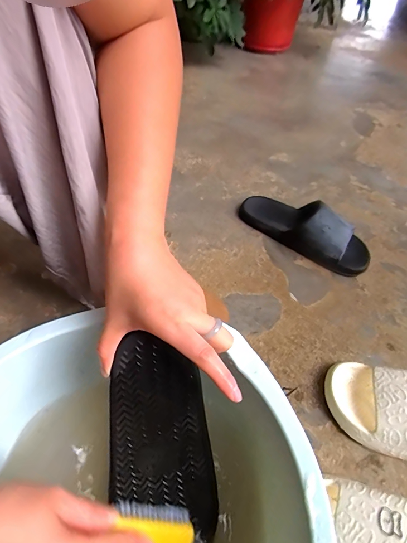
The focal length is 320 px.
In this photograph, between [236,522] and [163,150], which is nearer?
[163,150]

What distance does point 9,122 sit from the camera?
233 millimetres

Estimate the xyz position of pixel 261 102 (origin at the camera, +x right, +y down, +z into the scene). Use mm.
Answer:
(189, -553, 1050)

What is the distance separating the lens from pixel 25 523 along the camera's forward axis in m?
0.229

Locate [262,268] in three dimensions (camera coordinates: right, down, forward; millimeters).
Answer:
(109, -6, 594)

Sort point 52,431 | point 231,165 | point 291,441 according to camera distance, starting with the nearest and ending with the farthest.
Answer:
point 291,441, point 52,431, point 231,165

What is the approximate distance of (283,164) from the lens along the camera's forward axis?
0.819 metres

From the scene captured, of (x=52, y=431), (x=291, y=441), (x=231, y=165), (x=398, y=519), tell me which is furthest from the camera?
(x=231, y=165)

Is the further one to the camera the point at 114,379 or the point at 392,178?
the point at 392,178

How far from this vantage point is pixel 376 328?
0.528m

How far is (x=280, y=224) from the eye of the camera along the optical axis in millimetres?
635

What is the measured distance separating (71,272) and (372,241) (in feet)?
1.873

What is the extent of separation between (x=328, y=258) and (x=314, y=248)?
0.030 meters

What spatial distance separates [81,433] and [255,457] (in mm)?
216

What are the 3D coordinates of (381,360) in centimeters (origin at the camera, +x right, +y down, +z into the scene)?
(26.9, 13.5, 48.7)

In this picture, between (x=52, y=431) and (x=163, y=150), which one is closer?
(x=163, y=150)

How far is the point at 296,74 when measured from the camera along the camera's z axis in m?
1.242

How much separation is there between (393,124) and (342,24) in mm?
1086

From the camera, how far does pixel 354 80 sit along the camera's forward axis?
4.043ft

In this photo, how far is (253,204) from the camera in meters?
0.677

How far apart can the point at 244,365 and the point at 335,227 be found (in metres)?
0.371

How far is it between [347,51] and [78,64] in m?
1.654

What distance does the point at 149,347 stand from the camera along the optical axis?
289mm
